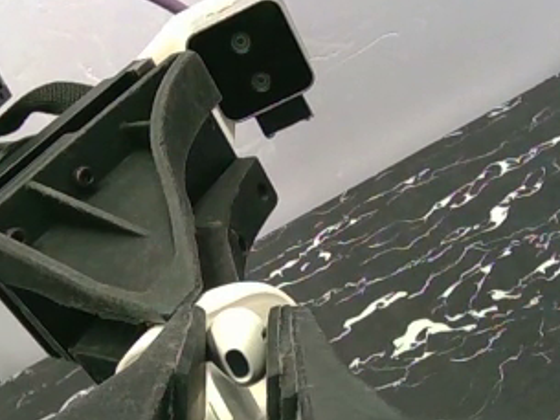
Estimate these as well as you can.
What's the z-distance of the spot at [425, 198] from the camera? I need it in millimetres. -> Estimated at 643 mm.
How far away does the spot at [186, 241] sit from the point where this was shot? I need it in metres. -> Somewhere near 0.184 m.
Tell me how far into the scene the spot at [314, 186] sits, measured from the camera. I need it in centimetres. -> 74.1 cm from the camera.
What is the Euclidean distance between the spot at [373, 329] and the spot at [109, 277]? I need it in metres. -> About 0.352 m.
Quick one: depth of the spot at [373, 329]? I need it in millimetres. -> The camera is 513 mm from the spot at [373, 329].
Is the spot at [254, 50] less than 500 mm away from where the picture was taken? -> yes
